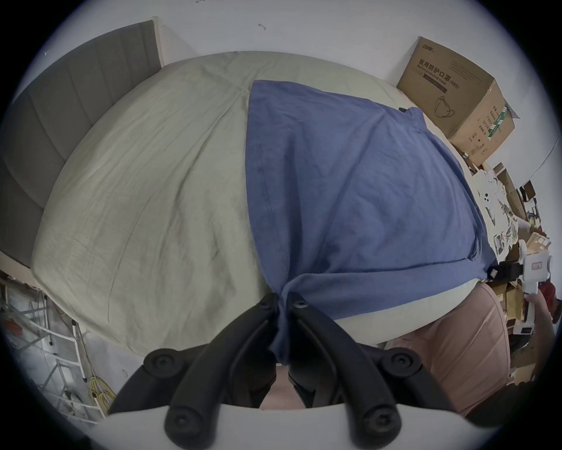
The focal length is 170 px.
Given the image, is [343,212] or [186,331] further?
[343,212]

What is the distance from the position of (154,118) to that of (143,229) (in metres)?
0.263

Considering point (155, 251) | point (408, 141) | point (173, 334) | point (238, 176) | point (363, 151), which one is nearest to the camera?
point (173, 334)

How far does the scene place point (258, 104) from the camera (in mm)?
257

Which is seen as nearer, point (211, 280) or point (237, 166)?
point (211, 280)

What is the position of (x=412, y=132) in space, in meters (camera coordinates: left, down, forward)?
(-0.344, -0.242, 0.303)

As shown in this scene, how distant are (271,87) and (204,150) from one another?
253 millimetres

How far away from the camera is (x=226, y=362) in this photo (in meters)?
0.044

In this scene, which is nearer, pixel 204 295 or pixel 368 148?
pixel 204 295

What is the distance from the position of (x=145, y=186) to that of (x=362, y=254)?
0.280m

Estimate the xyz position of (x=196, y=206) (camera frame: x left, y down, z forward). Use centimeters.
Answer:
(9.0, -2.0, 16.5)

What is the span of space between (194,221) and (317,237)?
13.0 centimetres

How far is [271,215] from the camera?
169mm

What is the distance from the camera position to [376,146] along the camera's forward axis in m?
0.247

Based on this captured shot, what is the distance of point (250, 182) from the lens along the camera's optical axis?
182 mm

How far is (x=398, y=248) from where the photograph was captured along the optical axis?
0.177m

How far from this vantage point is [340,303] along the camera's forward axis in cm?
13.7

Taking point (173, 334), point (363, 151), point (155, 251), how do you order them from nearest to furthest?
1. point (173, 334)
2. point (155, 251)
3. point (363, 151)

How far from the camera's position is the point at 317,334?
0.210ft

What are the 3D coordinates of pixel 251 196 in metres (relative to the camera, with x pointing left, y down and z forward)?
(0.032, -0.031, 0.175)

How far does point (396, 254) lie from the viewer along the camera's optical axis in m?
0.174

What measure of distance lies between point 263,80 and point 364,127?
0.281m

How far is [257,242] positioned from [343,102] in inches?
15.36
